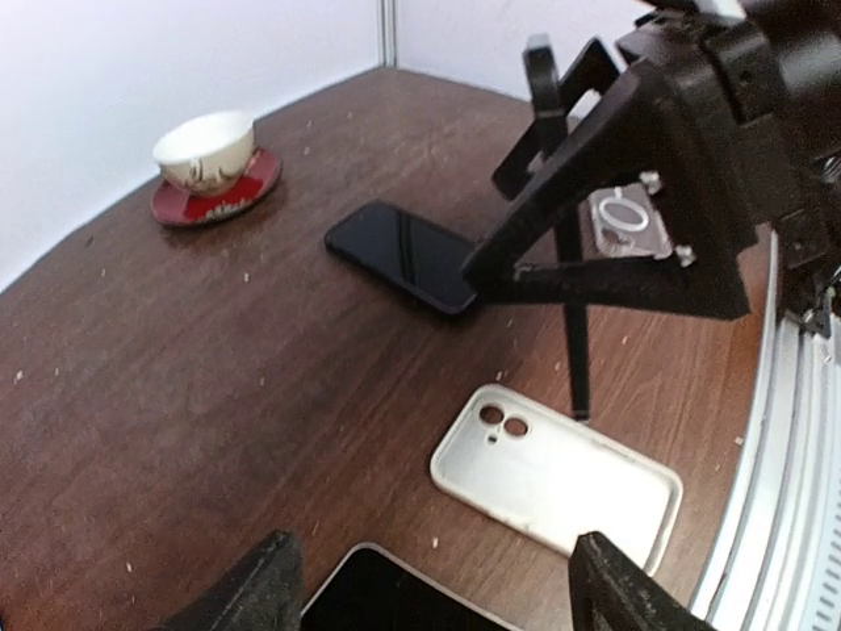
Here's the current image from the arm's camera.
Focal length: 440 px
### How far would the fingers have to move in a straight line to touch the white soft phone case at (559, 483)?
18.1 centimeters

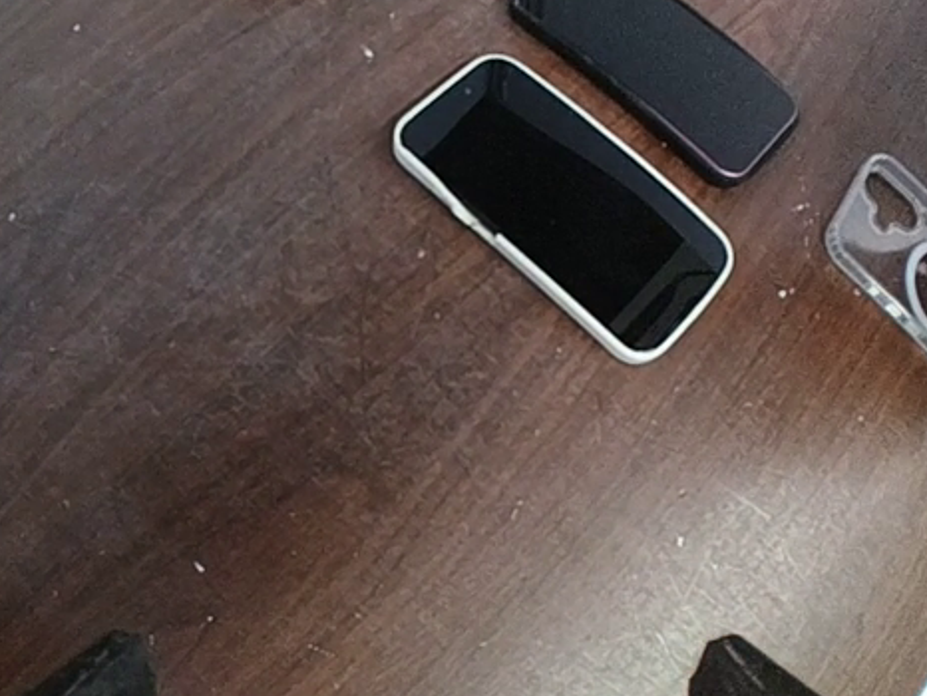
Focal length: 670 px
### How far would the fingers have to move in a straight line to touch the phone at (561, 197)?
22.6 centimeters

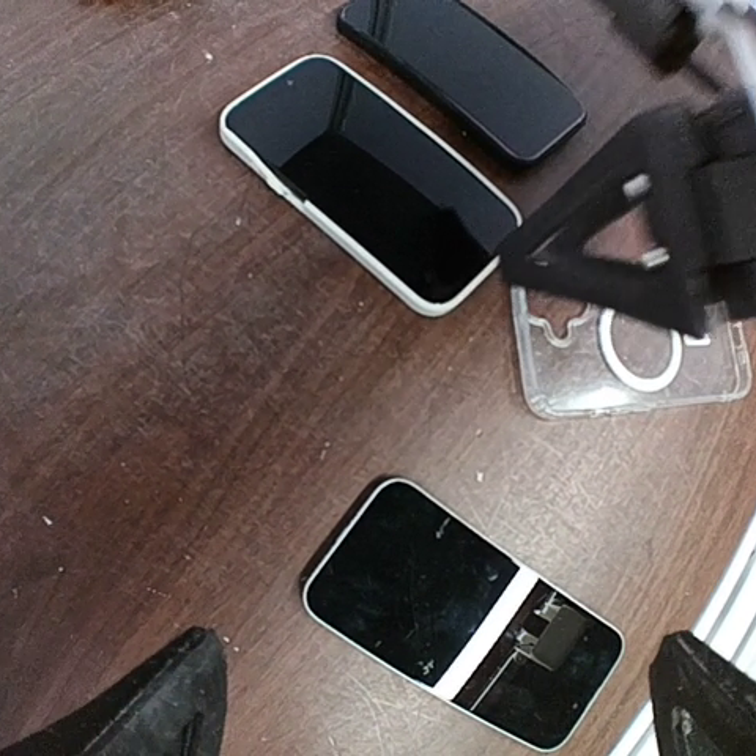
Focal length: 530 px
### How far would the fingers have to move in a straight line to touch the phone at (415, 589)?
12.5 centimeters

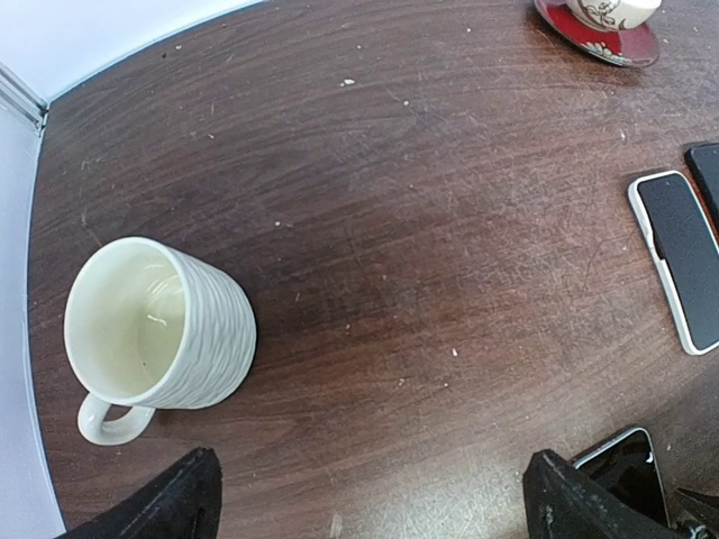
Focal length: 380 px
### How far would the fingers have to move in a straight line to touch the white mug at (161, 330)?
21.4 centimeters

